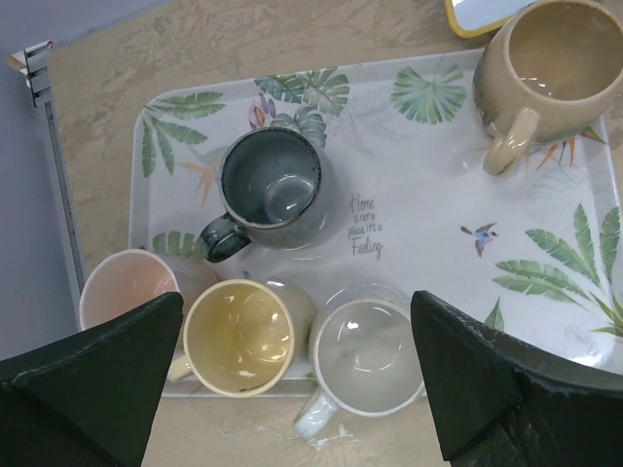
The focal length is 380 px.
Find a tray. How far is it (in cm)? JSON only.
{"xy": [516, 247], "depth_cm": 33.2}
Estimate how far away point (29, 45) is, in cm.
47.0
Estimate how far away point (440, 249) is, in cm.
34.0
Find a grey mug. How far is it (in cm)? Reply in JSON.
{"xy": [277, 187], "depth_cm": 36.1}
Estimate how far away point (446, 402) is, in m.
0.11
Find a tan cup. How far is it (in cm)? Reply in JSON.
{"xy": [548, 75], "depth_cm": 33.0}
